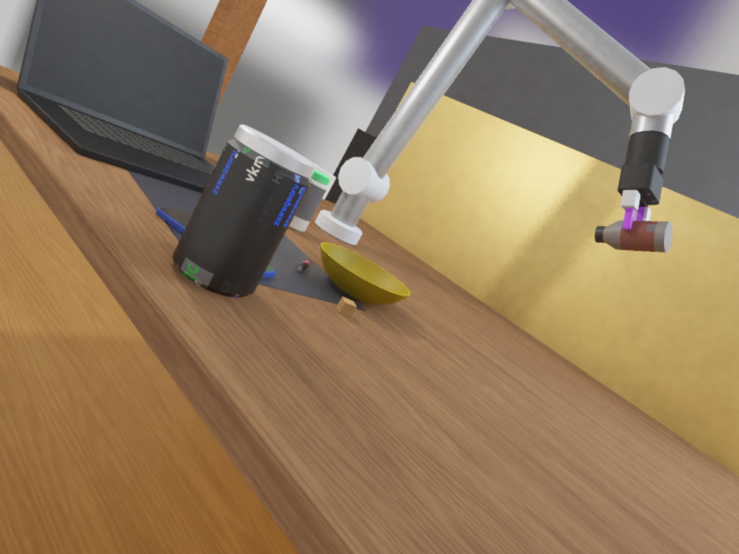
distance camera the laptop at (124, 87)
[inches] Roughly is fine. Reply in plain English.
I'd say 36 in.
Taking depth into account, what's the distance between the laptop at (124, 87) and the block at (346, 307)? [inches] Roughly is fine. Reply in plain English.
Just about 25 in.
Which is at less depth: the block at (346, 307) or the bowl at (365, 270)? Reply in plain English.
The block is closer.
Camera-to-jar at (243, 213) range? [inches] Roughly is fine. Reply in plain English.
Close to 18 in.
